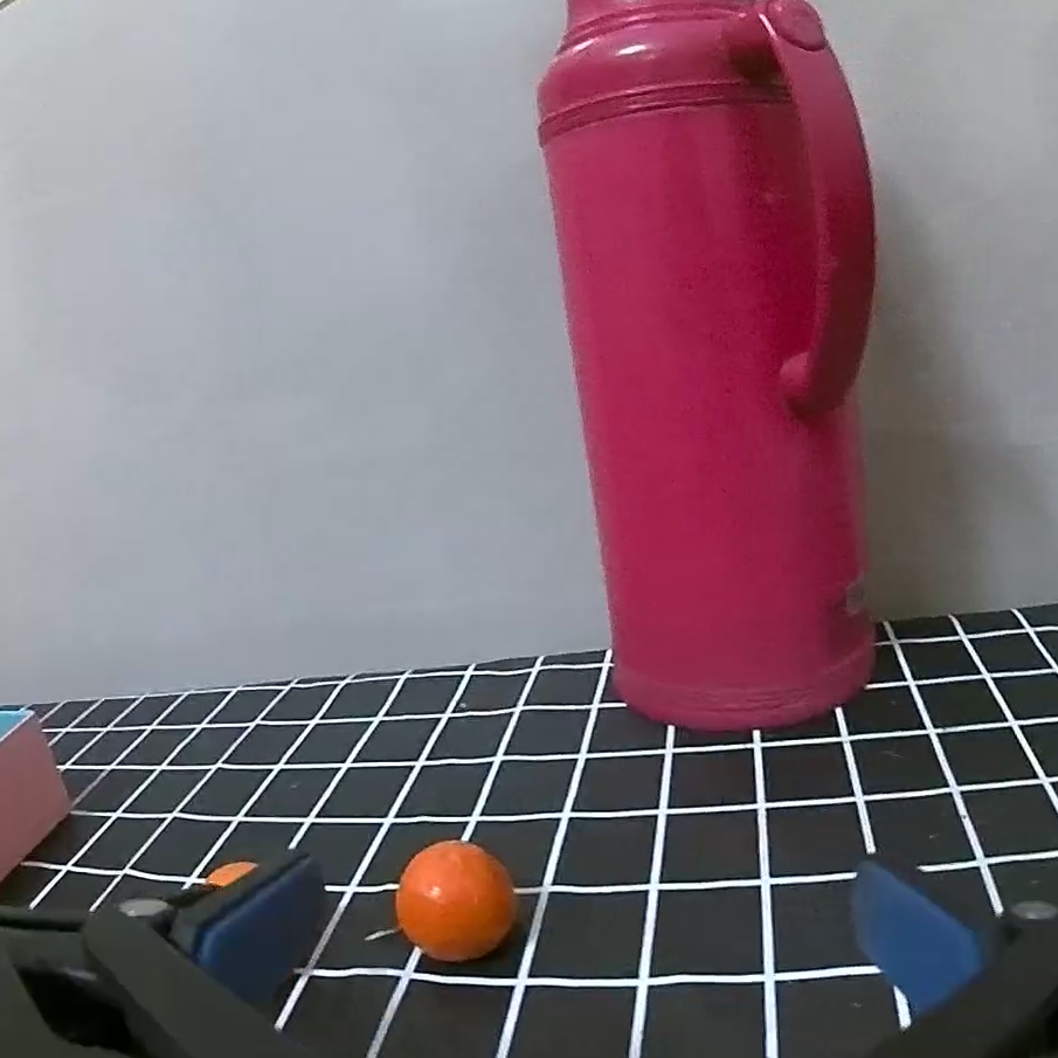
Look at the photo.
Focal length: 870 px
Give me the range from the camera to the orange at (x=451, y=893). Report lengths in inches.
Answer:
The orange at (x=451, y=893) appears at a camera distance of 10.3 inches.
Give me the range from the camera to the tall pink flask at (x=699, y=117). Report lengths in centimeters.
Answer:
Relative to the camera, the tall pink flask at (x=699, y=117) sits at a depth of 28.9 centimeters.
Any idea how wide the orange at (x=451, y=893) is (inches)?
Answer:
The orange at (x=451, y=893) is approximately 1.5 inches in width.
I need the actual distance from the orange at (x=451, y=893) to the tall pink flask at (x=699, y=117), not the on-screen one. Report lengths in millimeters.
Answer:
As the crow flies, the orange at (x=451, y=893) to the tall pink flask at (x=699, y=117) is 296 millimeters.
